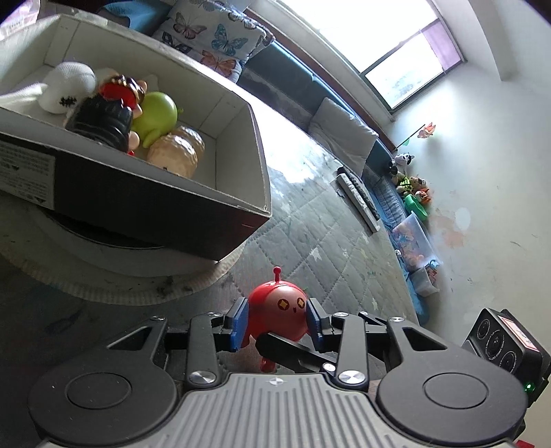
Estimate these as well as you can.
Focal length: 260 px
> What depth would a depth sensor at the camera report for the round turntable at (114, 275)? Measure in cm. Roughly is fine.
15 cm
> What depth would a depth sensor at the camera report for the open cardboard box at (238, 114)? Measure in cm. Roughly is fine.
29 cm
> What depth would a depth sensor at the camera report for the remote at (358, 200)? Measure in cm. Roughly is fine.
57 cm
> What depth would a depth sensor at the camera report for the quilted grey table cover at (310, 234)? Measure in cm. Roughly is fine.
35 cm
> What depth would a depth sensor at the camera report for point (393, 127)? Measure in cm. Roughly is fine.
261 cm
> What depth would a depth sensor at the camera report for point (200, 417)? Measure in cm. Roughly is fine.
5 cm
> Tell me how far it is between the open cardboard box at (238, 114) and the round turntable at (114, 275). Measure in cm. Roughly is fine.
24 cm
